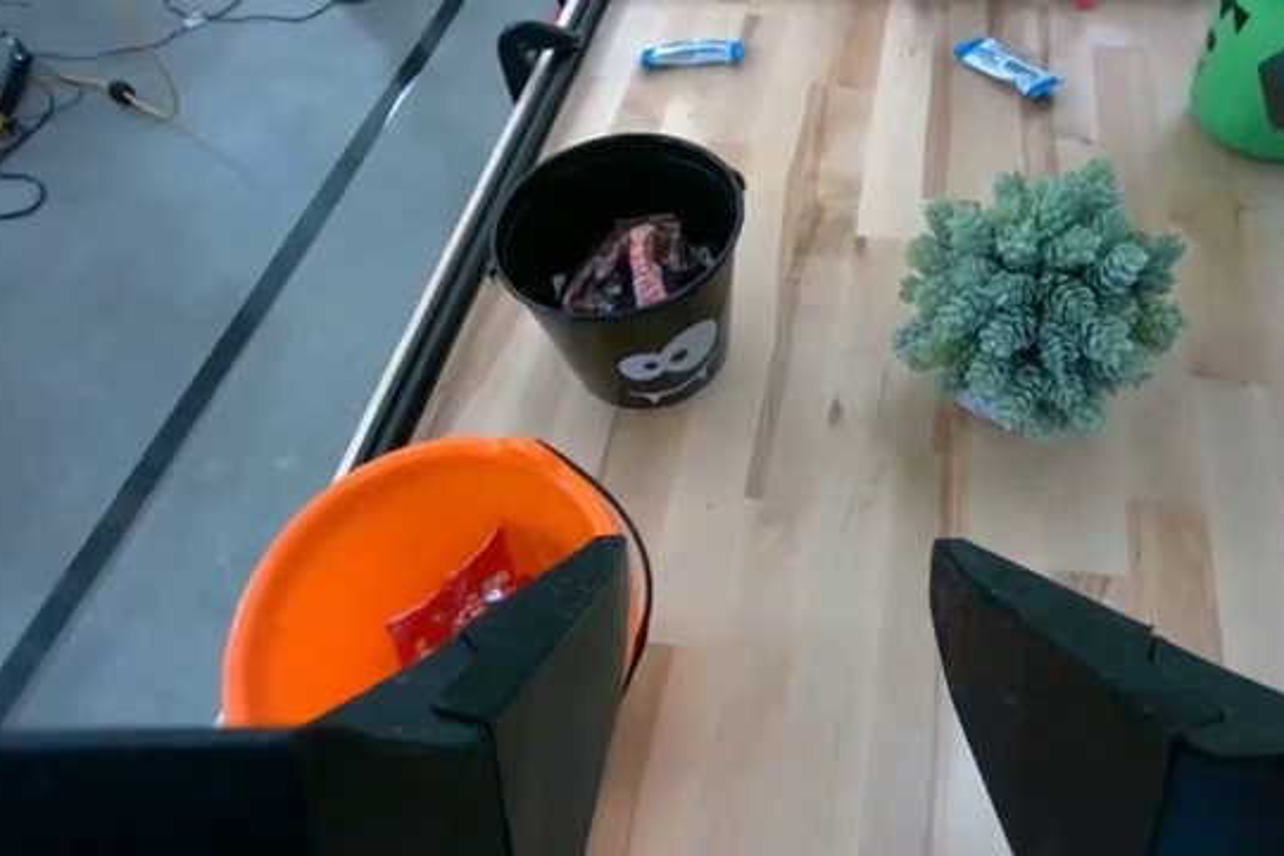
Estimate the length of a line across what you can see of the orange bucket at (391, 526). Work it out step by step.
Actual size ≈ 15.7 cm
Opposite edges: (223, 667), (557, 456)
Size in pixels = √((557 - 223)² + (667 - 456)²) = 395 px
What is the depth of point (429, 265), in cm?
180.3
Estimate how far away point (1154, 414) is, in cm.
46.9
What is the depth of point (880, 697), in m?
0.40
